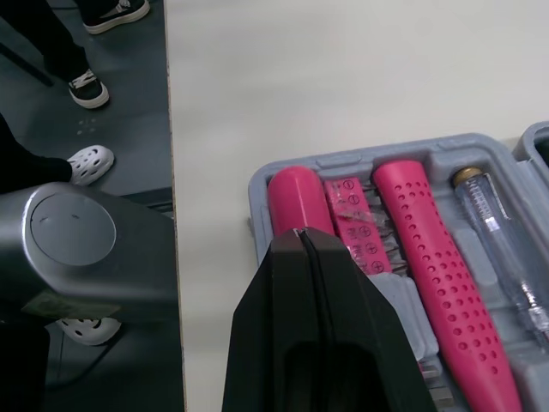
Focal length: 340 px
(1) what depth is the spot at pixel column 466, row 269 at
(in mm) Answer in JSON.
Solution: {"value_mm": 129}
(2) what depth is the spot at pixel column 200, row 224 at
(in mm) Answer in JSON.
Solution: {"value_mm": 162}
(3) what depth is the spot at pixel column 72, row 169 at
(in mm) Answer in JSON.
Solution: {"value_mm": 960}
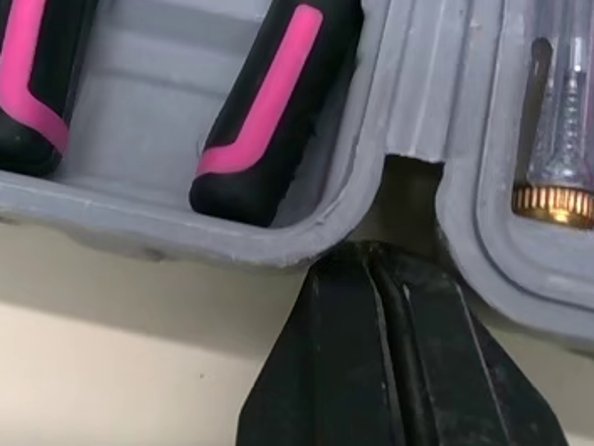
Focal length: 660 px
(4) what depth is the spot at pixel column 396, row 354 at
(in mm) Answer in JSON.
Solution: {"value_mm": 69}
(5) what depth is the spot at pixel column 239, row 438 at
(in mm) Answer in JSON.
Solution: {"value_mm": 62}
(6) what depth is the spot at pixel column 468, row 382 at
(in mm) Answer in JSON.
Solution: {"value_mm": 64}
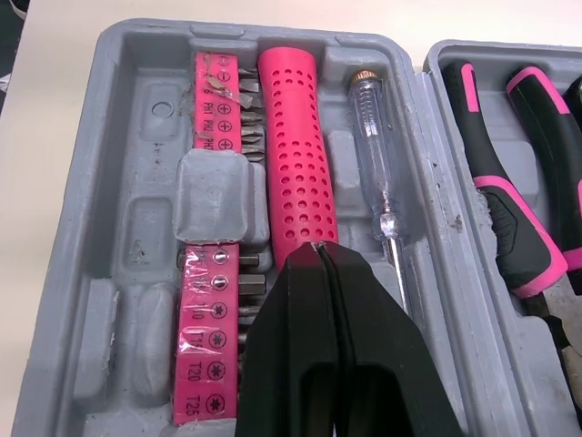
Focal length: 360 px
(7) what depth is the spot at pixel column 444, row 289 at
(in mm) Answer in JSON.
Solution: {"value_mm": 106}
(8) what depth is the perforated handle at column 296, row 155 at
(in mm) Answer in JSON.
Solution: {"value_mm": 119}
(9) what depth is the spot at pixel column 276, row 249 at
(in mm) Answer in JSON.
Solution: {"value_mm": 108}
